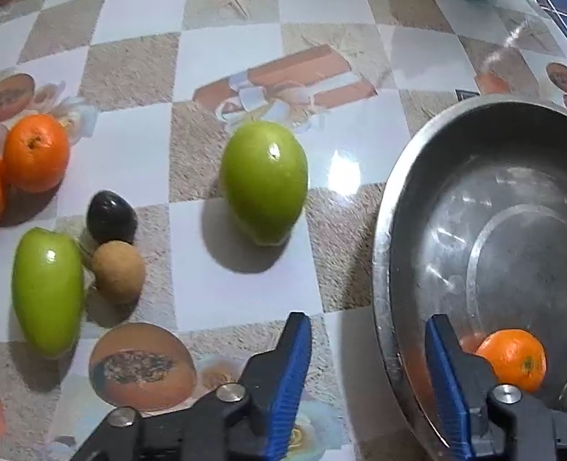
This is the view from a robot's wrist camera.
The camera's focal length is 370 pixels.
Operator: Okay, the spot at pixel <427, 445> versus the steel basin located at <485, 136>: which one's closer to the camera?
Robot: The spot at pixel <427, 445> is the nearer one.
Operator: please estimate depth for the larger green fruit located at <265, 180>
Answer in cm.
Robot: 14.8 centimetres from the camera.
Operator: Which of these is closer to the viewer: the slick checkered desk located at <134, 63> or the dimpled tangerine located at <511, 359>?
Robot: It looks like the dimpled tangerine is nearer.
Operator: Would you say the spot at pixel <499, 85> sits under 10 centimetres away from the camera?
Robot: no
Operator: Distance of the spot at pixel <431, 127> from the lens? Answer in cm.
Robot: It's about 16.3 centimetres away.
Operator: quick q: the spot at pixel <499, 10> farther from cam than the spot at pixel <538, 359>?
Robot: yes
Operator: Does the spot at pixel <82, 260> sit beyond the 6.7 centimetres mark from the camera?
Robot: yes
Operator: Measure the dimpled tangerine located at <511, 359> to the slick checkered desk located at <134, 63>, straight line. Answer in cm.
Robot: I'd say 26.3 centimetres.
